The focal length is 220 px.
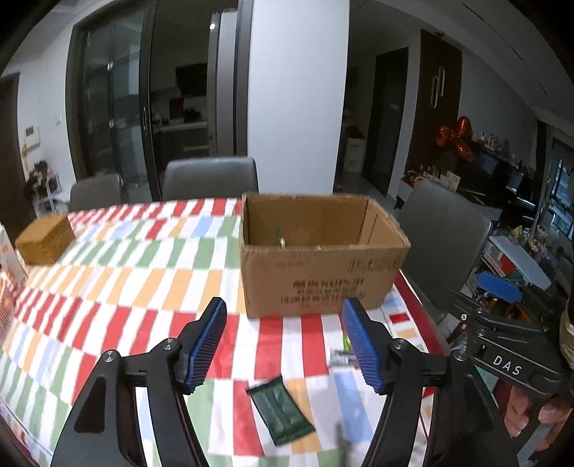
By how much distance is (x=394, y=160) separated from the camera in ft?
7.835

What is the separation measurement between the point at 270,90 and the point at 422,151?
75.59 inches

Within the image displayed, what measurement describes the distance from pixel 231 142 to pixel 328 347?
1421 millimetres

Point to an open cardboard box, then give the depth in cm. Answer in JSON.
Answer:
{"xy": [319, 252], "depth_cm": 25.6}

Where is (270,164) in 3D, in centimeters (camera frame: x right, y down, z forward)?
(-9.3, -52.1, 137.7)

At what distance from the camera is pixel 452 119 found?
5.599 feet

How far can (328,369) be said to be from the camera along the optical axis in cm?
27.3

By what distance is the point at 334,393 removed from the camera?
0.243 meters

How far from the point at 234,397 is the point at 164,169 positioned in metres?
3.728

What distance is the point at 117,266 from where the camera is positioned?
1.340ft

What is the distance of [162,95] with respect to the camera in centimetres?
262.2

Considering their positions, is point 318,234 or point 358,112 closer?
point 318,234

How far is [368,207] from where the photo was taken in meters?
0.386

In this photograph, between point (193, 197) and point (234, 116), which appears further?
point (234, 116)

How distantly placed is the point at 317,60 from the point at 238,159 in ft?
2.906

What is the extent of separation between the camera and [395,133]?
2363 millimetres

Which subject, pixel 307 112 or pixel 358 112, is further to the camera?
pixel 358 112

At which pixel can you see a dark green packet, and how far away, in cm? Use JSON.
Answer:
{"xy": [282, 410], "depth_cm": 21.5}

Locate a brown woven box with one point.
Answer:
[45, 239]

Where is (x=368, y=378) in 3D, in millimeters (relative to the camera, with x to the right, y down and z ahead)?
(35, 55, 74)
